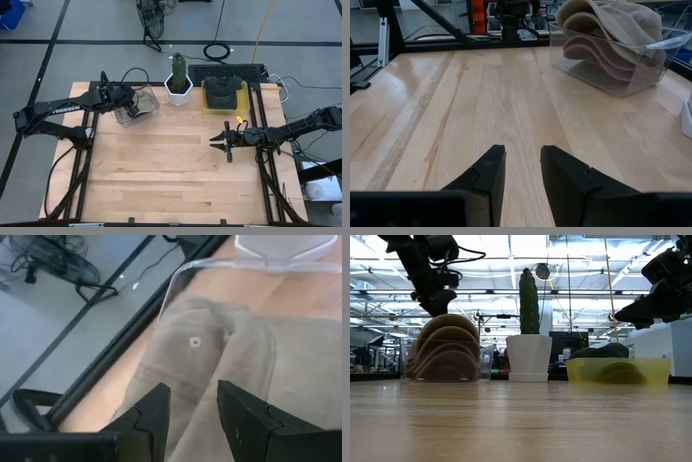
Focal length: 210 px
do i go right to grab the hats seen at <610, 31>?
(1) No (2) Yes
(2)
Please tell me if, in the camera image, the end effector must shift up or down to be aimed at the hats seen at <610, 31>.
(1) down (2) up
(2)
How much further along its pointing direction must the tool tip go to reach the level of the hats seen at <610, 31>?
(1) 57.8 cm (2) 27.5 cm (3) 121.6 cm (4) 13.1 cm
(2)
